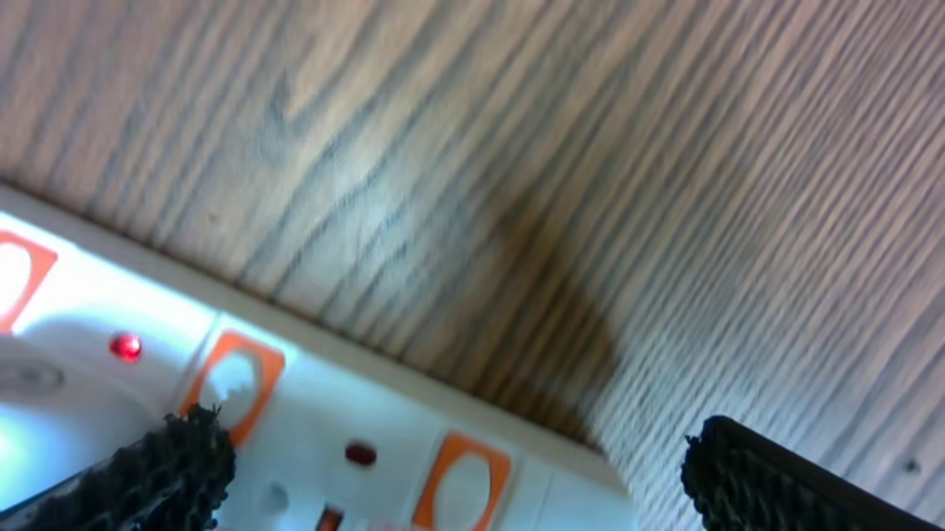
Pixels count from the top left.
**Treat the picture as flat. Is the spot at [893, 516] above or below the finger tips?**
Below

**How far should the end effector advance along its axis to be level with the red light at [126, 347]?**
0.4 inches

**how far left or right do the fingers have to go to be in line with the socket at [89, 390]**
2.6 inches left

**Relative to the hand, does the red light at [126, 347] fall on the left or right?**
Left

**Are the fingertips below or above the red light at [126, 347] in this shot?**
Below

